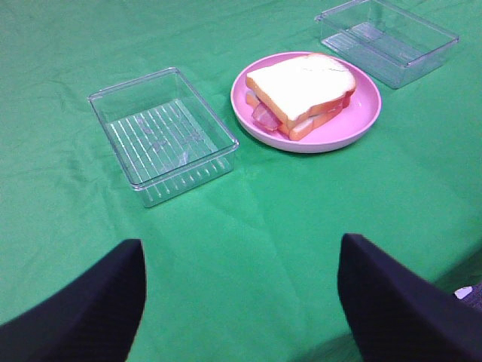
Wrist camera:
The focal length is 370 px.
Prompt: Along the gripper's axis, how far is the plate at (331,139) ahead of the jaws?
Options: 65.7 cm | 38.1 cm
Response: 38.1 cm

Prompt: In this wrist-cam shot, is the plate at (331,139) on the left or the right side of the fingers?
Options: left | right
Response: right

